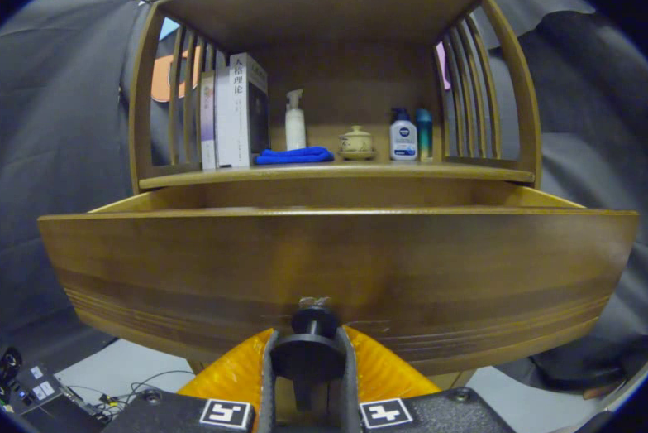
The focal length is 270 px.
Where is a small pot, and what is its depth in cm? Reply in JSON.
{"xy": [358, 137], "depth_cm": 52.2}
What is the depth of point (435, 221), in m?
0.122
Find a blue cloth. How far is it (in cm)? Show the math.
Pixel: (310, 154)
Edge pixels: (257, 157), (331, 153)
Apparent size = √((331 - 257)² + (157 - 153)²) = 74 px
Physical size ≈ 14.0 cm
Distance from the camera = focal length · physical size / apparent size = 270 · 14.0 / 74 = 51.1 cm
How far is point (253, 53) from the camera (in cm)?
53.2
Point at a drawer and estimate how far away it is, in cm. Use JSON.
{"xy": [464, 268], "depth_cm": 12.7}
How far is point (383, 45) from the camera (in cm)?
49.7
